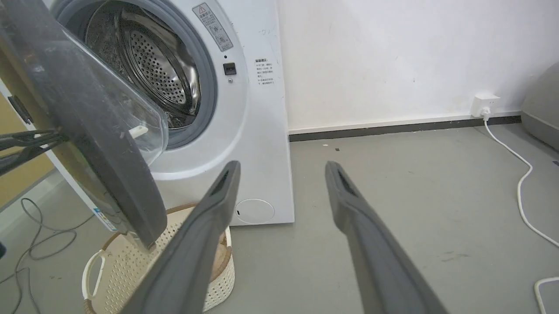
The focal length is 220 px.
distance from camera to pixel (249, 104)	43.7 centimetres
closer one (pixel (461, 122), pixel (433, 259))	pixel (433, 259)
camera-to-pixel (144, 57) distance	76.7 centimetres
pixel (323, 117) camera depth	99.9 centimetres
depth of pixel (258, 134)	47.4 centimetres
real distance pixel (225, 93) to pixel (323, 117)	64.5 centimetres
